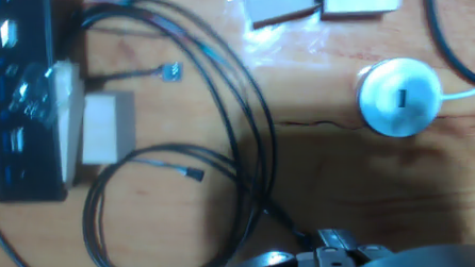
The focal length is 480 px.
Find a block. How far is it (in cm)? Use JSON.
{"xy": [109, 105], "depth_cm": 34.0}
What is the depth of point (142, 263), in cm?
41.1
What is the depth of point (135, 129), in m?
0.39
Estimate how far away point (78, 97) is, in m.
0.33
